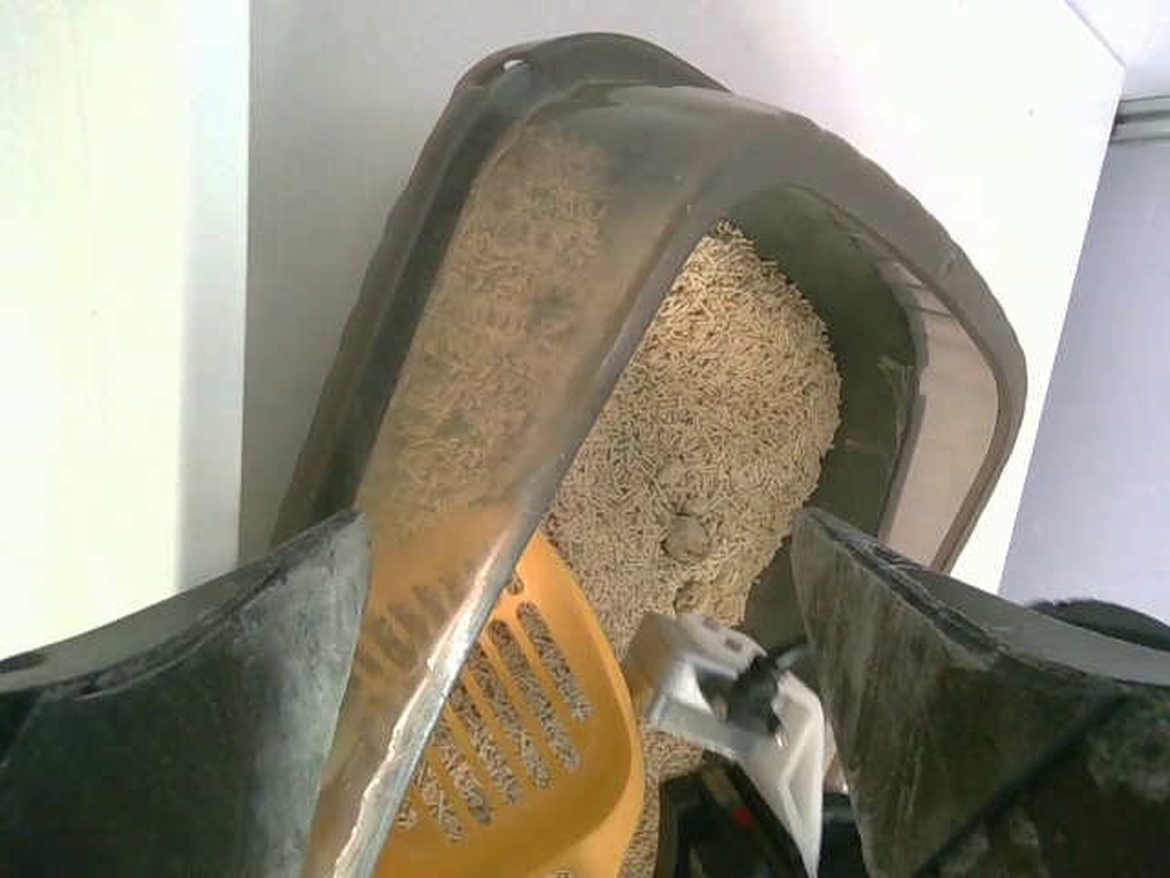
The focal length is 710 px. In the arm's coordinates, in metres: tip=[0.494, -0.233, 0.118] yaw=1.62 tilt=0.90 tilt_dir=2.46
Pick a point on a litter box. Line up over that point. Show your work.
Litter box: at (448, 430)
Spot straight below the gripper: (378, 440)
Offset right in the picture ≈ -0.019 m (measured parallel to the ground, though from here the point appears right of the landing spot)
Offset up in the picture ≈ 0.021 m
Picture right, in the arm's axes = (cos(yaw), sin(yaw)) = (cos(1.62), sin(1.62)) = (-0.049, 0.999)
Picture up, in the arm's axes = (-sin(yaw), cos(yaw)) = (-0.999, -0.049)
Move = offset right × picture right + offset up × picture up = -0.019 × (-0.049, 0.999) + 0.021 × (-0.999, -0.049) = (-0.020, -0.020) m
Target = tip + move = (0.494, -0.233) + (-0.020, -0.020) = (0.474, -0.253) m
Length of the move = √((-0.020)² + (-0.020)²) = 0.028 m
Already lined up (within 0.02 m)? 0.028 ≥ 0.02, so no
